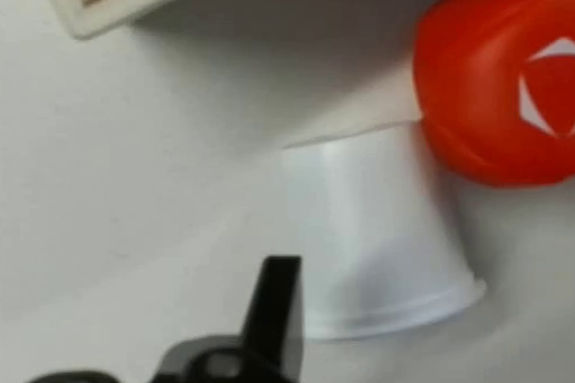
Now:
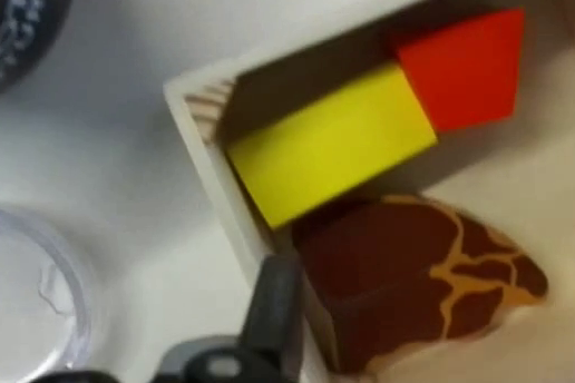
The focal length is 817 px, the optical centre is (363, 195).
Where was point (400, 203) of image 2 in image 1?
out of view
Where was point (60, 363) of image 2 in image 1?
out of view
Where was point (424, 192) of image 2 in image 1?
out of view
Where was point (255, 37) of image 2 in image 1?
out of view
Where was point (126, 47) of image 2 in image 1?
out of view
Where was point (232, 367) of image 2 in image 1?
on the gripper
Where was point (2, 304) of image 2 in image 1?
out of view
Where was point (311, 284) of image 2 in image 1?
out of view
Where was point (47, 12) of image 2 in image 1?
out of view
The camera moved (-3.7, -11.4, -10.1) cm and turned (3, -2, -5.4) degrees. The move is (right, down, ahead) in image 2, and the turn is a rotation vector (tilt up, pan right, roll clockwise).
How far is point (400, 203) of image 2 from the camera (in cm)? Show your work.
In image 1: out of view, so can't triangulate
Estimated depth ~ 27.9 cm
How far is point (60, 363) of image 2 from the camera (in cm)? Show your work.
In image 1: out of view, so can't triangulate
Estimated depth ~ 29.0 cm
